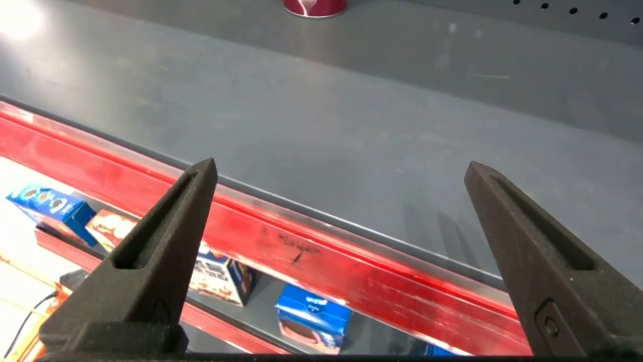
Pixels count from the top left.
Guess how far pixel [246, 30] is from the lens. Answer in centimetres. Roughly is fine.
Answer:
30
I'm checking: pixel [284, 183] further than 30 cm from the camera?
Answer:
No.
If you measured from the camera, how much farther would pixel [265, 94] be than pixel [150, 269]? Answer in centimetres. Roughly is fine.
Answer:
17
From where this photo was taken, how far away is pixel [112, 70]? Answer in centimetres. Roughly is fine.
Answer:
27
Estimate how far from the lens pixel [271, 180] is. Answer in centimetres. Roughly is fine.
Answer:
20
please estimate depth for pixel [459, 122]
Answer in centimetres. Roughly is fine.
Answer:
23
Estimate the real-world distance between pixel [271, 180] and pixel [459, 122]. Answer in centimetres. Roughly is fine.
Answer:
14
